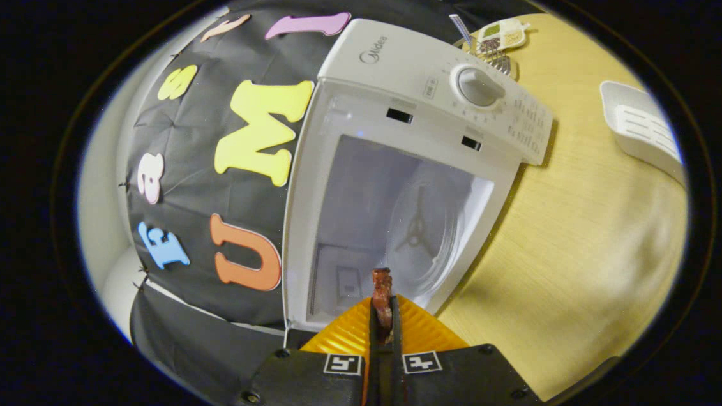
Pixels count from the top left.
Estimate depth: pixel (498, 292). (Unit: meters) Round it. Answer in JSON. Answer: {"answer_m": 0.18}
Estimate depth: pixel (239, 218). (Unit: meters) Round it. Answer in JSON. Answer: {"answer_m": 0.61}
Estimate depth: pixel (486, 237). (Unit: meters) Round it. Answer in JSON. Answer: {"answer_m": 0.23}
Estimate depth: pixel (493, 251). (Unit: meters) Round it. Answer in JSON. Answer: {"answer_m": 0.21}
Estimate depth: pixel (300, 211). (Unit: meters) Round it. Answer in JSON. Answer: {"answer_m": 0.17}
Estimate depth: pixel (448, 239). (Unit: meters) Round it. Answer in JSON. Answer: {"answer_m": 0.25}
